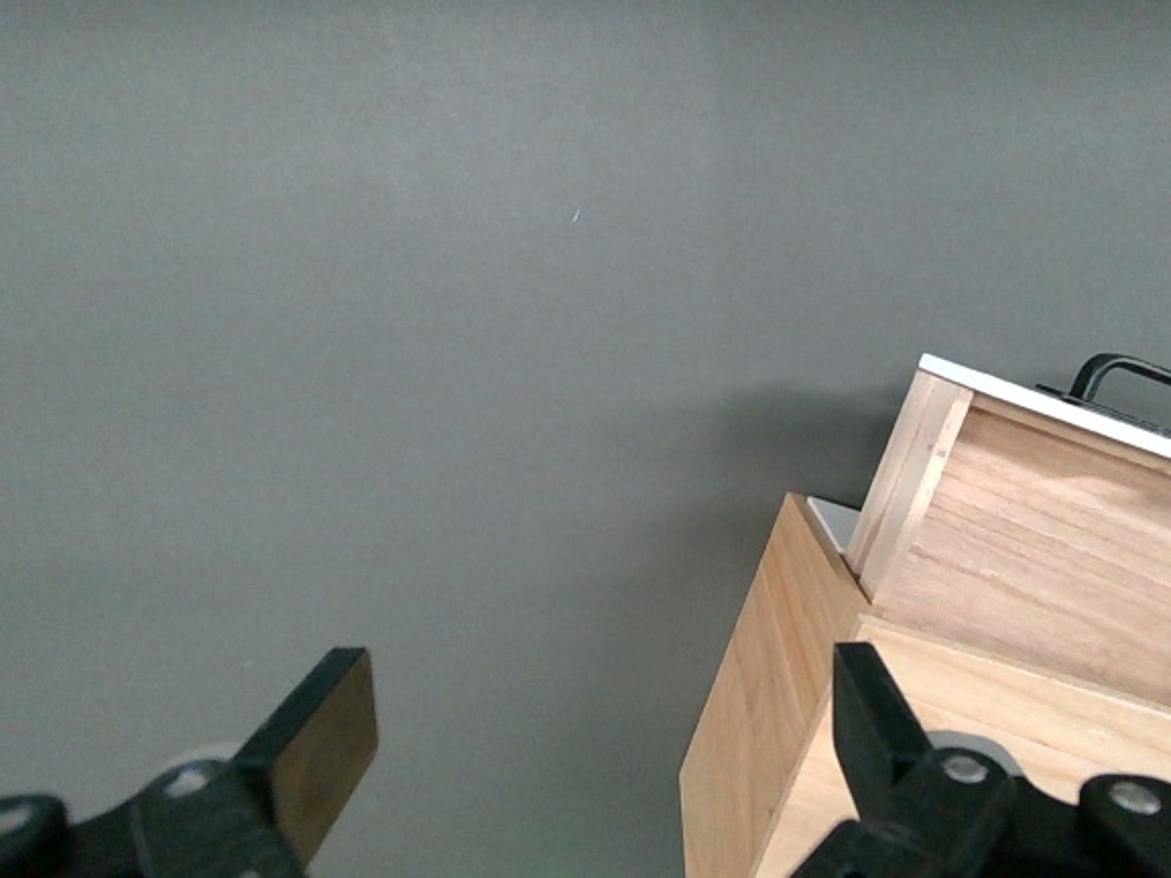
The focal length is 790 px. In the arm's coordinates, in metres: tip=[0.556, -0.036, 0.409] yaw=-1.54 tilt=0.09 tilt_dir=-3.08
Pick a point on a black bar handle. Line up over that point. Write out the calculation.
Black bar handle: pixel (1100, 364)
Going straight down, the gripper lands at: (641, 384)
Gap right in the image ≈ 0.252 m
Gap up in the image ≈ 0.030 m
Image right, in the arm's axes = (cos(yaw), sin(yaw)) = (cos(-1.54), sin(-1.54)) = (0.031, -1.000)
Image up, in the arm's axes = (-sin(yaw), cos(yaw)) = (1.000, 0.031)
Move = gap right × image right + gap up × image up = 0.252 × (0.031, -1.000) + 0.030 × (1.000, 0.031) = (0.038, -0.251) m
Goal = tip + move = (0.556, -0.036) + (0.038, -0.251) = (0.594, -0.287) m
Distance to move = √(0.038² + (-0.251)²) = 0.254 m
Lined up before moving (within 0.02 m)? 0.254 ≥ 0.02, so no
